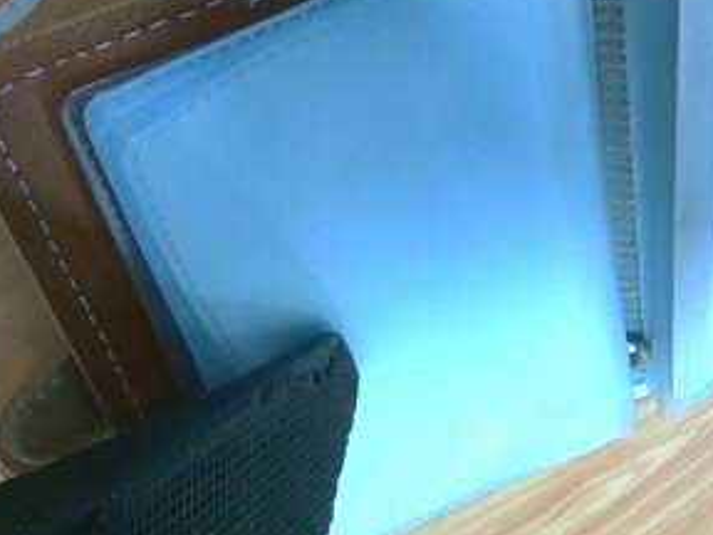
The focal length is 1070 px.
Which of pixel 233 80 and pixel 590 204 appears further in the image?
pixel 590 204

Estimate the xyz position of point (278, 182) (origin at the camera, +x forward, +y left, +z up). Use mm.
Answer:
(134, 9, 10)

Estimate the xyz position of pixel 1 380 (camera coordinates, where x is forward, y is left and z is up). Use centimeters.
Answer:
(14.8, 4.2, -1.4)

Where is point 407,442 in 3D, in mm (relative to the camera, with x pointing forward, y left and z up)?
(167, -8, -26)

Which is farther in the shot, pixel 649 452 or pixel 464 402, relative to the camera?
pixel 649 452

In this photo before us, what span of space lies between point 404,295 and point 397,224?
0.01m

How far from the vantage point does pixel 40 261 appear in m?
0.14

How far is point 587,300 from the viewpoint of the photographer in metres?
0.16

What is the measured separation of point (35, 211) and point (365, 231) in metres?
0.04

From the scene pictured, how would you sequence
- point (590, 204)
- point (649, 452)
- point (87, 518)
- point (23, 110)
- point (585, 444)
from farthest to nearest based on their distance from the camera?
point (649, 452), point (585, 444), point (590, 204), point (23, 110), point (87, 518)

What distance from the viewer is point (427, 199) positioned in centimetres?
14.3

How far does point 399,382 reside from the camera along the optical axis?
6.30 inches

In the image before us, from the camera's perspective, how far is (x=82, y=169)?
0.416 feet

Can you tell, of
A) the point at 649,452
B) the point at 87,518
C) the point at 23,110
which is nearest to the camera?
the point at 87,518

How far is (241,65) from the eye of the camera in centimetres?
12.5

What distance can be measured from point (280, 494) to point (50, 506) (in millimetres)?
38

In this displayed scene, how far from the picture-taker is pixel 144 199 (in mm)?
128

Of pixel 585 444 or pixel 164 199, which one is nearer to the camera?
pixel 164 199

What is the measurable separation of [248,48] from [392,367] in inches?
2.11

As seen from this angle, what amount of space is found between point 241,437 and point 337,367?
33mm

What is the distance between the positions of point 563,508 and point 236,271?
0.10 metres

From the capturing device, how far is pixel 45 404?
152 mm

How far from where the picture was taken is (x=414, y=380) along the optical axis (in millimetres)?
161
